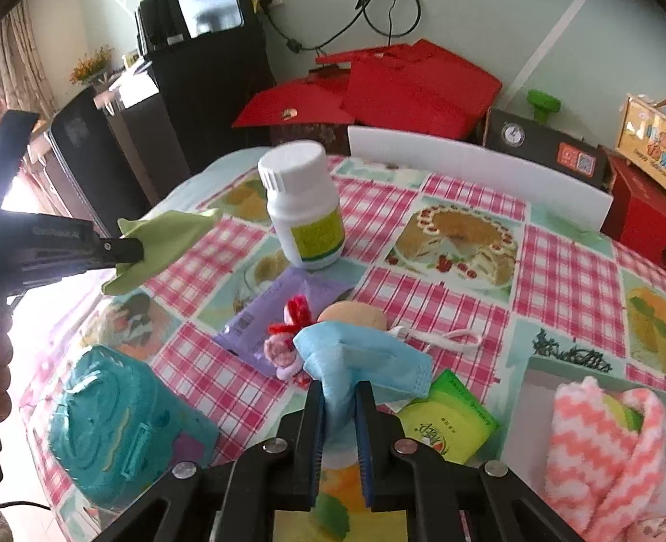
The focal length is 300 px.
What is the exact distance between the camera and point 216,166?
18.71 inches

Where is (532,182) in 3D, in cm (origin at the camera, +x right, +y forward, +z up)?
(26.2, 31.6, 12.8)

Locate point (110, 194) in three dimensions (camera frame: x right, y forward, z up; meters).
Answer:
(-0.507, 0.523, 0.197)

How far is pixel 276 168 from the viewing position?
198 mm

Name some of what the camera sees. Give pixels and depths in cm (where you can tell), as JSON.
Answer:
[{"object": "striped sock", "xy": [610, 434]}, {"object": "white bin", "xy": [538, 405], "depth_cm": 14.3}]

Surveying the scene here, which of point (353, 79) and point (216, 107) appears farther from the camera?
point (216, 107)

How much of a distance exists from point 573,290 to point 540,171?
0.609ft

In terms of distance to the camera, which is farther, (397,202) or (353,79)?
(353,79)

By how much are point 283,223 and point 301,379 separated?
0.387 ft

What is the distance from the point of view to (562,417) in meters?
0.108

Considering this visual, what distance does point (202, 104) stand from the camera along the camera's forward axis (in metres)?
0.556

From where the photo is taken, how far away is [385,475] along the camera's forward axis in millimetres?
61

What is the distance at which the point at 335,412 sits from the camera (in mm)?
102

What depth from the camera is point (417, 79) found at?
362 millimetres

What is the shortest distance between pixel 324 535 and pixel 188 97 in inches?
29.44

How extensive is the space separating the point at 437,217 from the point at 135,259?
0.923 feet

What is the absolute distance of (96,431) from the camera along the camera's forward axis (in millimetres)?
90

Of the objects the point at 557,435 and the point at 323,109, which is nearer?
the point at 557,435
